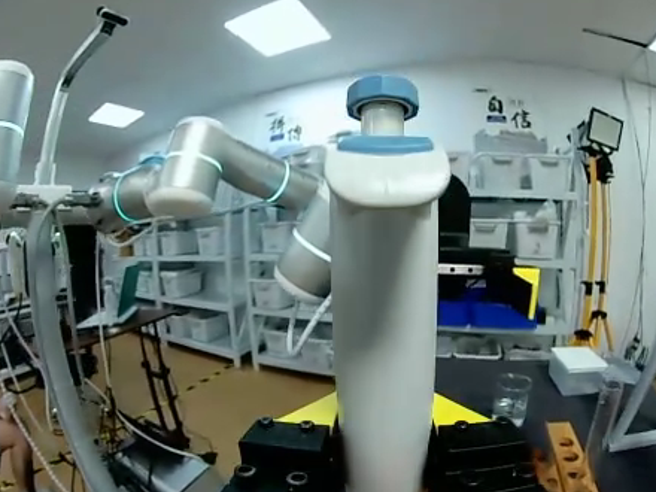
- farther from camera (the surface at column 175, row 337 vs the surface at column 482, row 48): The surface at column 175, row 337
- straight-line distance the surface at column 577, row 298 to the surface at column 604, row 482: 1.67 m
- the surface at column 552, row 142 camera depth: 1.90 m
